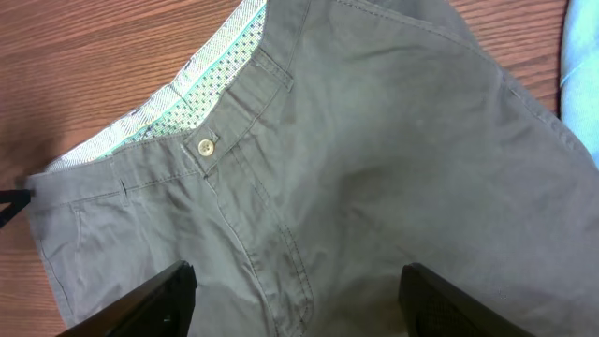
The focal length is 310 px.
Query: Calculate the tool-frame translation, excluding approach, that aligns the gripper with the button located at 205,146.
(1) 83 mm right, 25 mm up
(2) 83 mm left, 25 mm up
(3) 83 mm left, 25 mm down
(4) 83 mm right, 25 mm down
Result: 3
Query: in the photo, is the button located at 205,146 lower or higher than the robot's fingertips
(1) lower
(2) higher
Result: 2
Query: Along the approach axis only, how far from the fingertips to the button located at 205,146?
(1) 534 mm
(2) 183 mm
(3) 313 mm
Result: 2
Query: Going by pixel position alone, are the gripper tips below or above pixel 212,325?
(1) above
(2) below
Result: 1
